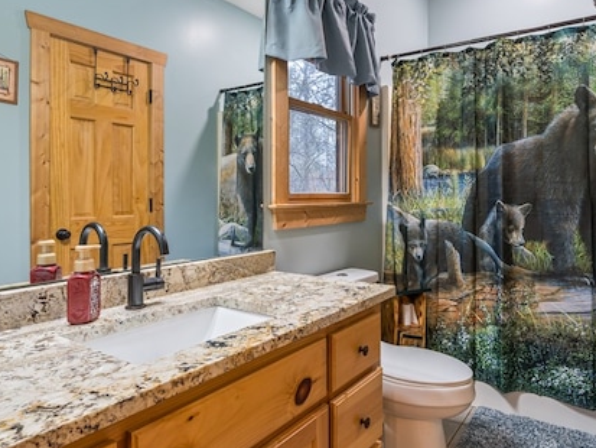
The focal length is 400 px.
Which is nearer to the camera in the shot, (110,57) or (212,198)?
(110,57)

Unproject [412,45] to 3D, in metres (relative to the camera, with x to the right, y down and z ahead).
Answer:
(0.80, -1.24, 2.62)

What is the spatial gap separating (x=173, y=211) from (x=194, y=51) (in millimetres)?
535

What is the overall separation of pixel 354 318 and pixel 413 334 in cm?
127

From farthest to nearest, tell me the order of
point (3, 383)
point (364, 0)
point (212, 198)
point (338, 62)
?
1. point (364, 0)
2. point (338, 62)
3. point (212, 198)
4. point (3, 383)

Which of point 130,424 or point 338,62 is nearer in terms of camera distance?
point 130,424

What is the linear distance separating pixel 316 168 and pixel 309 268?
471 mm

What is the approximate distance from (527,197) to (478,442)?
1205 millimetres

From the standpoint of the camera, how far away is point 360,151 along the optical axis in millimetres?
2124

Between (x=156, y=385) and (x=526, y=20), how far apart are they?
9.76 ft

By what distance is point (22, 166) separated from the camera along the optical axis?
101cm

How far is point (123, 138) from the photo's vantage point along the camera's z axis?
3.89ft

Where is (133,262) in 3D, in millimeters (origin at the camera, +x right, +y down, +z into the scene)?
(-432, 98, 1133)

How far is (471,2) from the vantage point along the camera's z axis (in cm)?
264

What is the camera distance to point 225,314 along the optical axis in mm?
1205

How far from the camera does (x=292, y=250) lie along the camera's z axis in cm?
176

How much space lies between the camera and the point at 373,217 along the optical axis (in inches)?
91.5

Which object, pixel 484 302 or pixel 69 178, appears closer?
pixel 69 178

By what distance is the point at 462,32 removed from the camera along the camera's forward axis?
270 centimetres

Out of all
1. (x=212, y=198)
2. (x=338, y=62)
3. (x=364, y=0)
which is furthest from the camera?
(x=364, y=0)

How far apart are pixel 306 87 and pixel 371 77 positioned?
15.3 inches

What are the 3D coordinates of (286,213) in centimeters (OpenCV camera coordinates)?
(-4, -5, 169)

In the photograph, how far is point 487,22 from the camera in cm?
259
